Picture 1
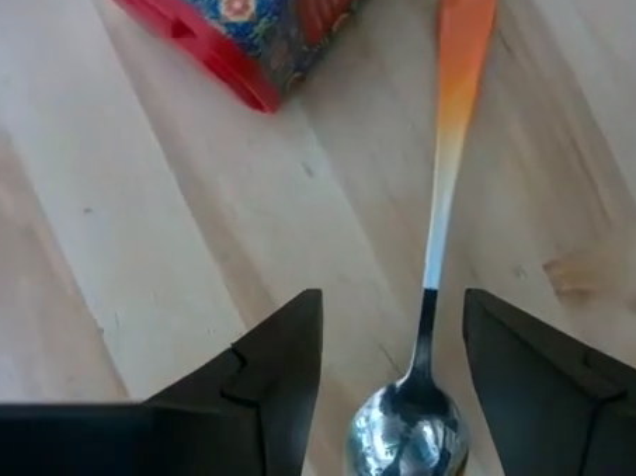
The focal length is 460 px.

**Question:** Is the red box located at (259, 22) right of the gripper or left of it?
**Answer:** Relative to my fingers, the red box located at (259, 22) is on my left.

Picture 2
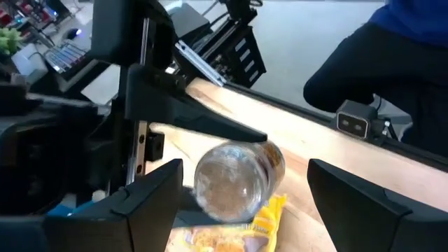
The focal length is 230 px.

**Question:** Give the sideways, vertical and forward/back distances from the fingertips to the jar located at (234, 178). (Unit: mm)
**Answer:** Expressed in the hand's own frame, the displacement to the jar located at (234, 178) is 6 mm left, 1 mm down and 7 mm back.

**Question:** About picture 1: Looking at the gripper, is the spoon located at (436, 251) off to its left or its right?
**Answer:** To grasp the spoon located at (436, 251), the jaws have to slide right.

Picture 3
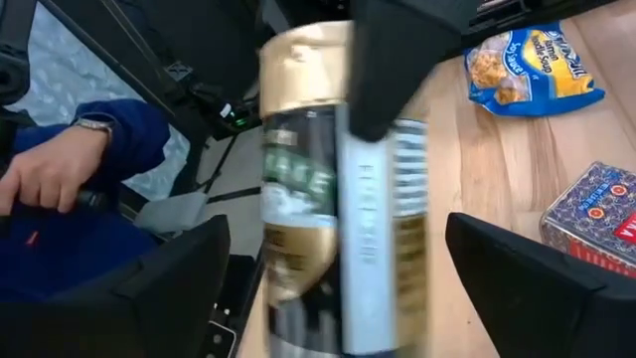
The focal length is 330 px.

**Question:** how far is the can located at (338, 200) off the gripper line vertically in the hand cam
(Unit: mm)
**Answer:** Viewed through the wrist-mounted camera, the can located at (338, 200) is displaced vertically from the gripper's boresight by 19 mm up.

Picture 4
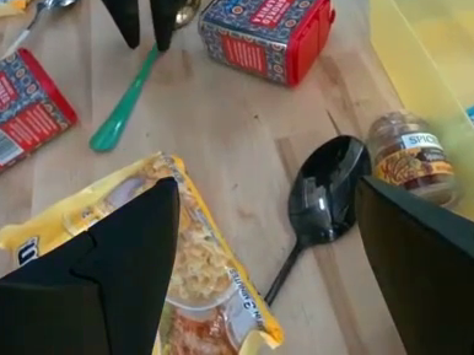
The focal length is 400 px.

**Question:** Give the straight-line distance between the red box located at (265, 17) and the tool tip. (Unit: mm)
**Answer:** Right now, the red box located at (265, 17) is 210 mm from the gripper tips.

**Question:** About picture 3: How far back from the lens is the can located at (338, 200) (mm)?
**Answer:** From where the picture was taken, the can located at (338, 200) is about 88 mm away.

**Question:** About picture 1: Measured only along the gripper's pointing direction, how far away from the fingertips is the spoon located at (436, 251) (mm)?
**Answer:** The forward offset of the spoon located at (436, 251) from the gripper's fingertips along the gripper's axis is 26 mm.

